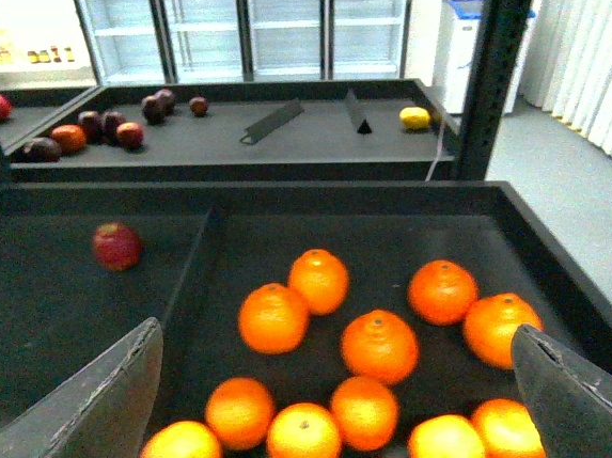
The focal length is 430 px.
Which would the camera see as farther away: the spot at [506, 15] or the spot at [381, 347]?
the spot at [506, 15]
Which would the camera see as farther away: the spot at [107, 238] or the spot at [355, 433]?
the spot at [107, 238]
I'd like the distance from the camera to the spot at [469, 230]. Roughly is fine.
about 86 cm
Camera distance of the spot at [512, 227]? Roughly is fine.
about 81 cm
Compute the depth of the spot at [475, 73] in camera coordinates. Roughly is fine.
about 82 cm
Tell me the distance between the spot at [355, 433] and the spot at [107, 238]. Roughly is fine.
about 55 cm
